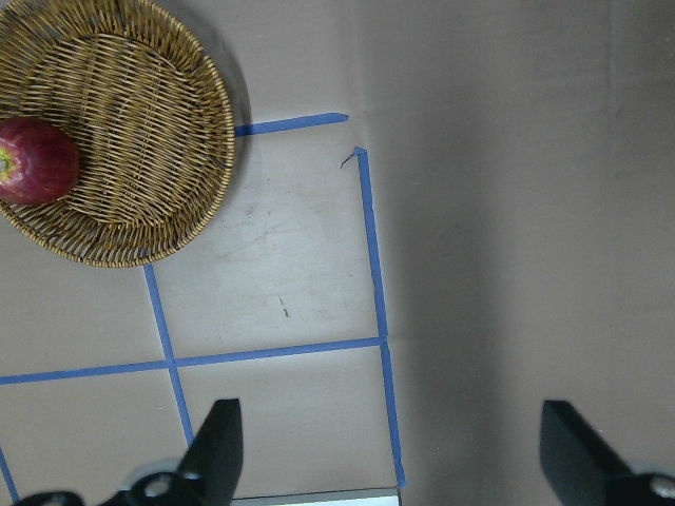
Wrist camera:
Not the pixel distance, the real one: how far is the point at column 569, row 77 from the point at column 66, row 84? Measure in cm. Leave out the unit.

47.0

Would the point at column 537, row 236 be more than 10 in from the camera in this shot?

Yep.

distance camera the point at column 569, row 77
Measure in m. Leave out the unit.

0.453

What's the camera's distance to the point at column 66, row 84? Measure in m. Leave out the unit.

0.458

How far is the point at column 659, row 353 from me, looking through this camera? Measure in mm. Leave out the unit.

521

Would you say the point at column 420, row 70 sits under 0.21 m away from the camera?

Nope.

